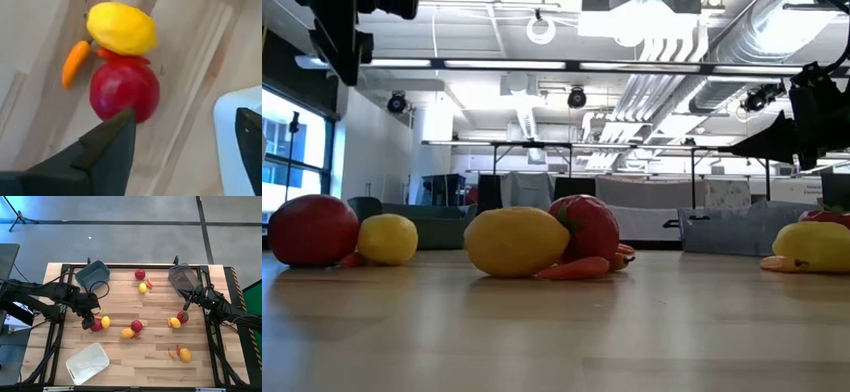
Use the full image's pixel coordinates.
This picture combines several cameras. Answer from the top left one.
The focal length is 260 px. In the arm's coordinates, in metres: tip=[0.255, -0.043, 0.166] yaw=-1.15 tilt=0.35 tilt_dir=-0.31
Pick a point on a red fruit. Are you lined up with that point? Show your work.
Red fruit: pixel (125, 88)
Going straight down, the gripper lands at: (143, 84)
Gap right in the picture ≈ -0.016 m
Gap up in the picture ≈ -0.002 m
Picture right, in the arm's axes = (cos(yaw), sin(yaw)) = (cos(-1.15), sin(-1.15)) = (0.408, -0.913)
Picture up, in the arm's axes = (-sin(yaw), cos(yaw)) = (0.913, 0.408)
Move = gap right · picture right + gap up · picture up = -0.016 · (0.408, -0.913) + (-0.002) · (0.913, 0.408) = (-0.008, 0.014) m
Goal = tip + move = (0.255, -0.043) + (-0.008, 0.014) = (0.247, -0.029) m
Distance to move = √((-0.008)² + 0.014²) = 0.016 m
Lined up (within 0.02 m)? 0.016 < 0.02, so yes
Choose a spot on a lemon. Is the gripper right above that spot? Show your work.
Lemon: pixel (120, 27)
Going straight down, the gripper lands at: (143, 84)
Gap right in the picture ≈ -0.020 m
Gap up in the picture ≈ 0.053 m
Picture right, in the arm's axes = (cos(yaw), sin(yaw)) = (cos(-1.15), sin(-1.15)) = (0.408, -0.913)
Picture up, in the arm's axes = (-sin(yaw), cos(yaw)) = (0.913, 0.408)
Move = gap right · picture right + gap up · picture up = -0.020 · (0.408, -0.913) + 0.053 · (0.913, 0.408) = (0.040, 0.040) m
Goal = tip + move = (0.255, -0.043) + (0.040, 0.040) = (0.295, -0.003) m
Distance to move = √(0.040² + 0.040²) = 0.057 m
Lined up (within 0.02 m)? 0.057 ≥ 0.02, so no
